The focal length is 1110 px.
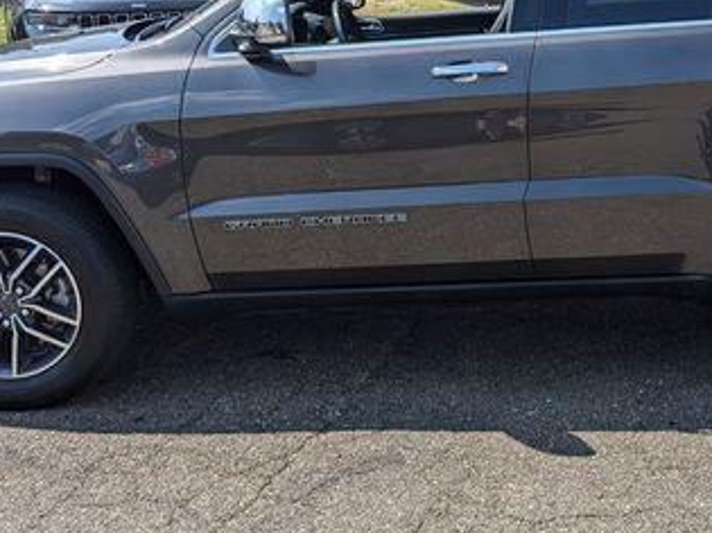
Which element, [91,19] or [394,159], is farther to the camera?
[91,19]

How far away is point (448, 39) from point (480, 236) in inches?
27.8

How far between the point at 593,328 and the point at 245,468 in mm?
1696

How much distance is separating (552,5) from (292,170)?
109 cm

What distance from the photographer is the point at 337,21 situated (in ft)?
14.0

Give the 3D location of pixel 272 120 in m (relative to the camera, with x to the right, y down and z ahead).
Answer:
(-0.29, -0.51, 3.90)

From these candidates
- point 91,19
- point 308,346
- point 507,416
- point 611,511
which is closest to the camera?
point 611,511

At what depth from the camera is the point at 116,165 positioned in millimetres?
3980

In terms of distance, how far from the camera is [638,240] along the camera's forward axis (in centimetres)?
387

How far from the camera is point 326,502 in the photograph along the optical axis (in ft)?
11.6

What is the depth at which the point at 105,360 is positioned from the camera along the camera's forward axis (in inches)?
166

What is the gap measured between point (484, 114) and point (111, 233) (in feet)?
4.66

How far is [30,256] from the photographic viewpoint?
414 centimetres

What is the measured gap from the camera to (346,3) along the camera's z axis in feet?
15.0

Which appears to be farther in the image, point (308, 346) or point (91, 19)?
point (91, 19)

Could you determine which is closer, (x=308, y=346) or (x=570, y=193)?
(x=570, y=193)

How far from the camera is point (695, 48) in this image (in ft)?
12.2

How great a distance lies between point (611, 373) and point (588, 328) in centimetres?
49

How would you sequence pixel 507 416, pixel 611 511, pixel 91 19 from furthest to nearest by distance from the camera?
1. pixel 91 19
2. pixel 507 416
3. pixel 611 511

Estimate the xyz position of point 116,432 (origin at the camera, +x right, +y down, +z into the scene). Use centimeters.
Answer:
(-82, 57, 410)

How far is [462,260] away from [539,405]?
1.96ft

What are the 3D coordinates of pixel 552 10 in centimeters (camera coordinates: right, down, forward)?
(70, -91, 385)

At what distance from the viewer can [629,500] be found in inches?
133
